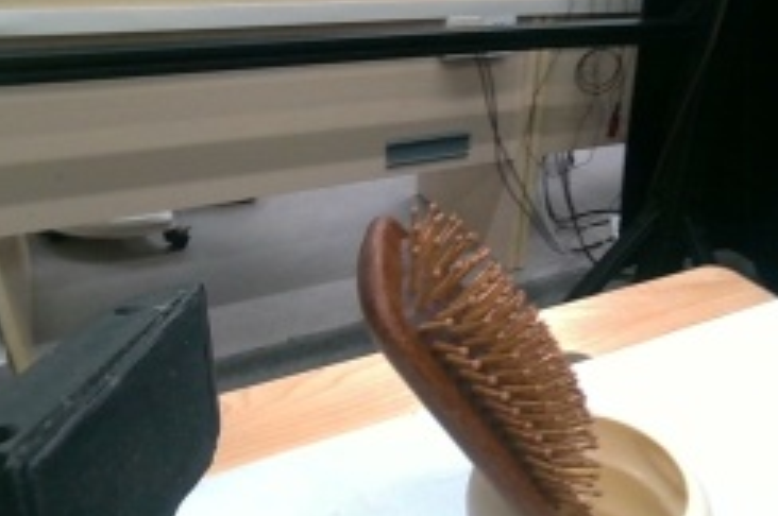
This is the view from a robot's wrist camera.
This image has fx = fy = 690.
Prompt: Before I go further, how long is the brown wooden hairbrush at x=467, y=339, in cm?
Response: 12.2

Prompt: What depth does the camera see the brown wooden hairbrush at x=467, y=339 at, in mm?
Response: 212

